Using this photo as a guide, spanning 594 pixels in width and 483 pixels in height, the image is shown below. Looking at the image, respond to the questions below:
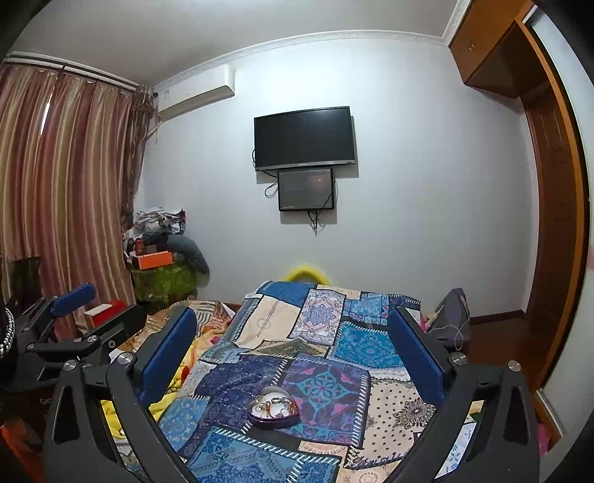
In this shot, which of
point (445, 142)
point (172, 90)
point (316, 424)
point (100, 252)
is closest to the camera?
point (316, 424)

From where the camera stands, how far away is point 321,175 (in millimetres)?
1530

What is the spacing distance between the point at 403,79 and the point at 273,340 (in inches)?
77.87

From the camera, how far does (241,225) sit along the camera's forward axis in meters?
1.827

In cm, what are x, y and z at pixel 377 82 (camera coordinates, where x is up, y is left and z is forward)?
(127.1, -68.0, 135.8)

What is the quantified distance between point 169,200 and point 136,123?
95.4 centimetres

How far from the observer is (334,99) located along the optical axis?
1.473m

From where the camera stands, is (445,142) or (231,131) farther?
(231,131)

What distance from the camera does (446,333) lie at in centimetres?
119.3

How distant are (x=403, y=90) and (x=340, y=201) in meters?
1.063

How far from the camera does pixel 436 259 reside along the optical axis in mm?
1466

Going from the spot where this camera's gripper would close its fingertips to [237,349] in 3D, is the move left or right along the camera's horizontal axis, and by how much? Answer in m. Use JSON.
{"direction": "left", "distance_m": 0.168}

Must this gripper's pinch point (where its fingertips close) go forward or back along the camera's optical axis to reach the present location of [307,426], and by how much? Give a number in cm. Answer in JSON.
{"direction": "forward", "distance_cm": 21.5}

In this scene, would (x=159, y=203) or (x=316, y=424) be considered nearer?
(x=316, y=424)

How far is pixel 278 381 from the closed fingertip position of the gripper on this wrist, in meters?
0.441

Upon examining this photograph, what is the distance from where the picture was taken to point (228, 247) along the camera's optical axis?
1.888 metres

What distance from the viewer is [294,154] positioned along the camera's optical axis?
5.084ft

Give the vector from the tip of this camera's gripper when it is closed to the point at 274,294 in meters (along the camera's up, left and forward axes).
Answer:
(-0.176, 0.069, 0.853)

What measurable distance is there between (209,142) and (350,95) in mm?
1243

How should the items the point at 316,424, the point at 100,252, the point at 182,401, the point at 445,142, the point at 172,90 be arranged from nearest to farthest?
the point at 316,424 < the point at 182,401 < the point at 445,142 < the point at 100,252 < the point at 172,90

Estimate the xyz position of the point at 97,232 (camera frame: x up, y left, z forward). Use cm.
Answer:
(11.5, 163.8, 143.7)

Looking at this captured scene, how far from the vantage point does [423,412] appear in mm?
297

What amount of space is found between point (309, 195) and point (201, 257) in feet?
3.375

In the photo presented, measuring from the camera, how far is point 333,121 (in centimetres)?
144.0

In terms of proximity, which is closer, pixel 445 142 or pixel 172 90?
pixel 445 142

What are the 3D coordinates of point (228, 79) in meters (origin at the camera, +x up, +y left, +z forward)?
(1.443, 0.527, 1.554)

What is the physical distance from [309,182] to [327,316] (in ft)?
3.258
